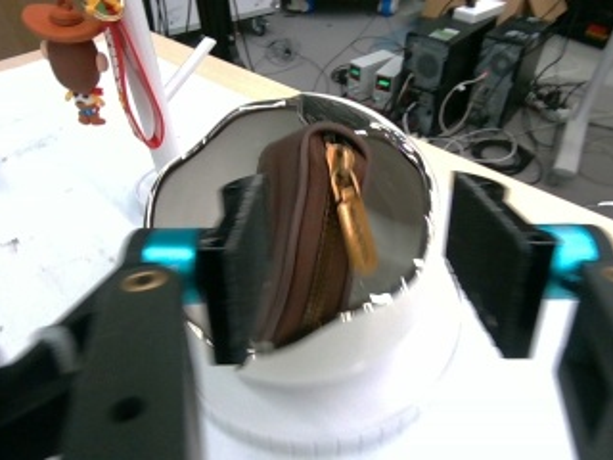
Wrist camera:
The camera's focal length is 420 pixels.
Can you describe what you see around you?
My two black gripper fingers are on either side of a white, round container with a shiny silver rim, and a brown pouch with a brass-coloured zipper pull is inside it. A small cowboy-hatted figure on a red strap hangs at the upper left, above a white tabletop. Beyond the table, black computer-like boxes and tangled cables sit on a grey floor.

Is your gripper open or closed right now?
It's open.

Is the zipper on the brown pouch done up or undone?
It looks done up.

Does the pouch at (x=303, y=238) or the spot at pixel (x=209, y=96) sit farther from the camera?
the spot at pixel (x=209, y=96)

